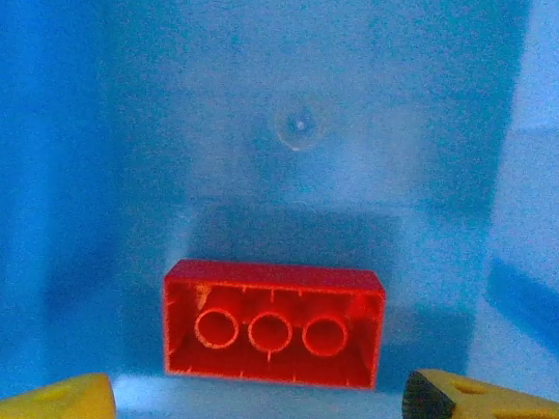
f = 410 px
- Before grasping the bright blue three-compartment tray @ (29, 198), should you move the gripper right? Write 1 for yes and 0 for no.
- 0
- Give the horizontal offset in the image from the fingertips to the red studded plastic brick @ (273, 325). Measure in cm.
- right: 0.5 cm
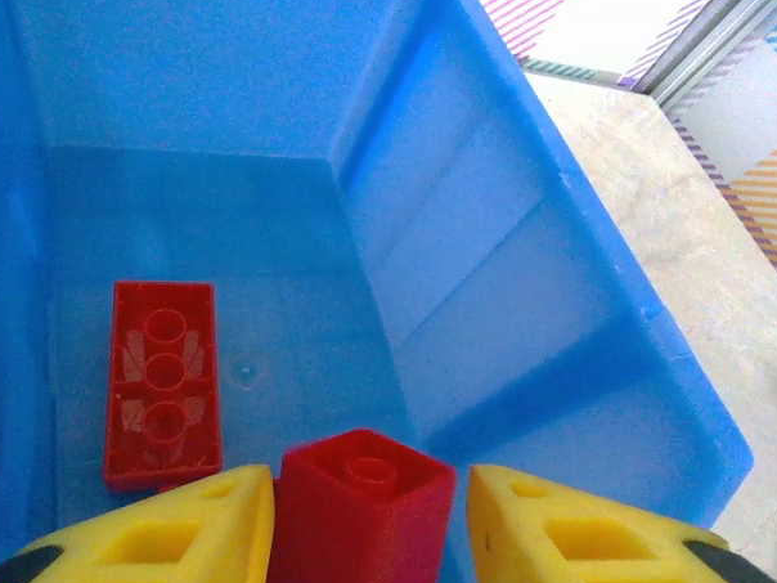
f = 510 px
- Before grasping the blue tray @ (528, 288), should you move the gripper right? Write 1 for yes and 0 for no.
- 1
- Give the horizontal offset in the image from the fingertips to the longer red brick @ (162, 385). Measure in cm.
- left: 6.5 cm
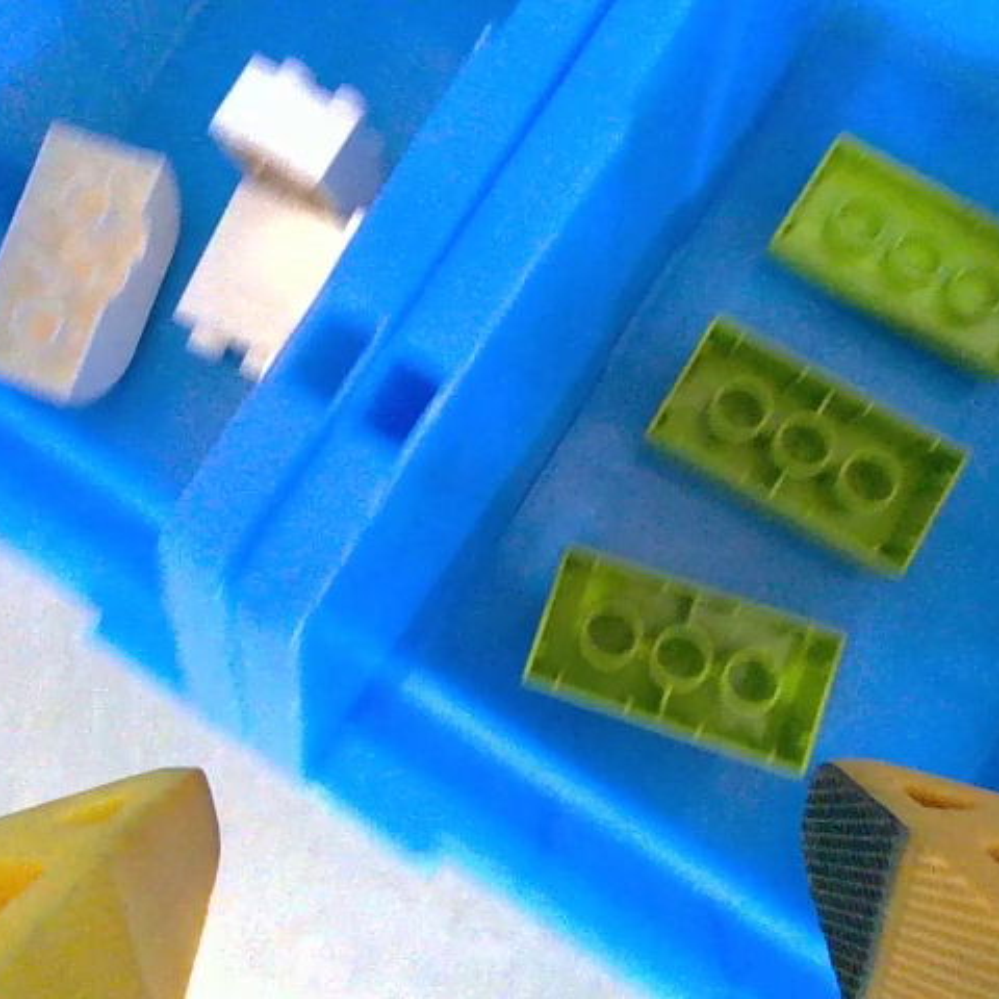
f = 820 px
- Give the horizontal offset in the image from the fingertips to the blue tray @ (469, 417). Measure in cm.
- left: 0.6 cm
